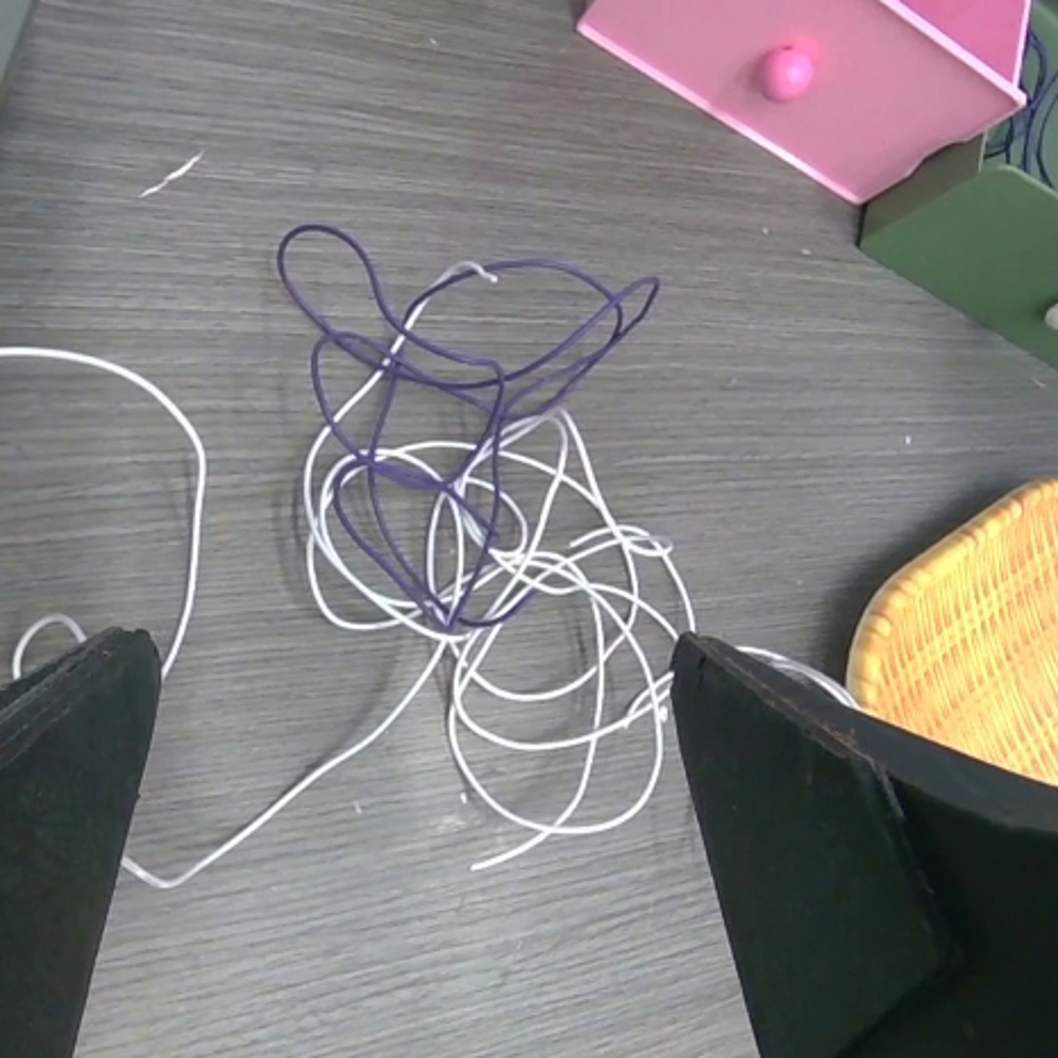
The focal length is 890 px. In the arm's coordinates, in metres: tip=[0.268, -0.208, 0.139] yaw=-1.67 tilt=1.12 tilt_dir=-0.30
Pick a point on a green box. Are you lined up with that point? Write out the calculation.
Green box: at (1000, 244)
Where the gripper would land if lowered straight down: (260, 693)
Offset right in the image ≈ 0.281 m
Offset up in the image ≈ 0.180 m
Image right, in the arm's axes = (cos(yaw), sin(yaw)) = (cos(-1.67), sin(-1.67)) = (-0.099, -0.995)
Image up, in the arm's axes = (-sin(yaw), cos(yaw)) = (0.995, -0.099)
Move = offset right × image right + offset up × image up = 0.281 × (-0.099, -0.995) + 0.180 × (0.995, -0.099) = (0.151, -0.297) m
Target = tip + move = (0.268, -0.208) + (0.151, -0.297) = (0.419, -0.505) m
Distance to move = √(0.151² + (-0.297)²) = 0.333 m
Lined up (within 0.02 m)? 0.333 ≥ 0.02, so no
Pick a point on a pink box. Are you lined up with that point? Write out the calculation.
Pink box: at (852, 89)
Where the gripper would land if lowered straight down: (260, 693)
Offset right in the image ≈ 0.204 m
Offset up in the image ≈ 0.224 m
Image right, in the arm's axes = (cos(yaw), sin(yaw)) = (cos(-1.67), sin(-1.67)) = (-0.099, -0.995)
Image up, in the arm's axes = (-sin(yaw), cos(yaw)) = (0.995, -0.099)
Move = offset right × image right + offset up × image up = 0.204 × (-0.099, -0.995) + 0.224 × (0.995, -0.099) = (0.203, -0.225) m
Target = tip + move = (0.268, -0.208) + (0.203, -0.225) = (0.471, -0.433) m
Distance to move = √(0.203² + (-0.225)²) = 0.303 m
Lined up (within 0.02 m)? 0.303 ≥ 0.02, so no
